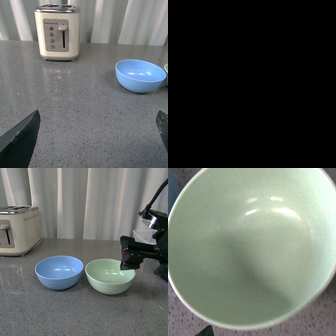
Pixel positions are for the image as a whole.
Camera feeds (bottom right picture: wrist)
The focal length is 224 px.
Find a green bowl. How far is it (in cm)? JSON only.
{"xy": [254, 237], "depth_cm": 21.3}
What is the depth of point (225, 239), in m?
0.210
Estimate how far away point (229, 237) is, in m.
0.212
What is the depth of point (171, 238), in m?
0.169
